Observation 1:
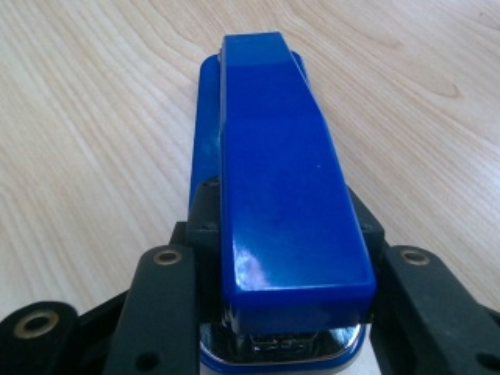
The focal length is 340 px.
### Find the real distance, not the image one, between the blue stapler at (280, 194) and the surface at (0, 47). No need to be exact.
~19 centimeters

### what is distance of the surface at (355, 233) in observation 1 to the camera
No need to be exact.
~7 centimeters

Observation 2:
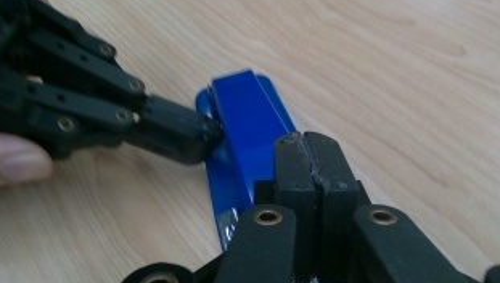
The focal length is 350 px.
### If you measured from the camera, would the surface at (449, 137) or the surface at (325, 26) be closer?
the surface at (449, 137)

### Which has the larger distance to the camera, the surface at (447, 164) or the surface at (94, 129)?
the surface at (447, 164)

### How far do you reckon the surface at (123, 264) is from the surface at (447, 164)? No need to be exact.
~17 centimeters

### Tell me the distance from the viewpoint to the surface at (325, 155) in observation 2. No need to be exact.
~9 centimeters

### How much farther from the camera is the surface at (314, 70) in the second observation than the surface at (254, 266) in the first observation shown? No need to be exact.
16 centimeters

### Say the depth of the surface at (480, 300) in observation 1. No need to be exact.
~13 centimeters

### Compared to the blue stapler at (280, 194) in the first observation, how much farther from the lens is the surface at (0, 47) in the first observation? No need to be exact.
~10 centimeters

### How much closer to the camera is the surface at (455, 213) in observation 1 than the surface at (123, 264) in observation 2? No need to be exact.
2 centimeters

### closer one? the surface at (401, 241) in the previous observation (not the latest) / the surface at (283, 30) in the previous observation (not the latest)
the surface at (401, 241) in the previous observation (not the latest)

